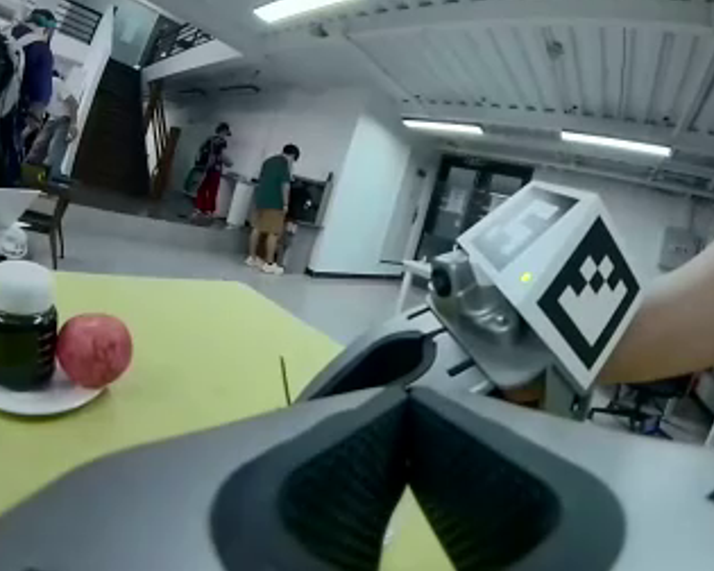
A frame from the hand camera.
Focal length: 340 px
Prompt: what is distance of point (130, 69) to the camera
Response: Around 422 centimetres

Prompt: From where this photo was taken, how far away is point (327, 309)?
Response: Around 323 centimetres

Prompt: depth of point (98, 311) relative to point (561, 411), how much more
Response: Around 30 centimetres

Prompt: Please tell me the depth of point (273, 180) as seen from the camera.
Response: Around 366 centimetres

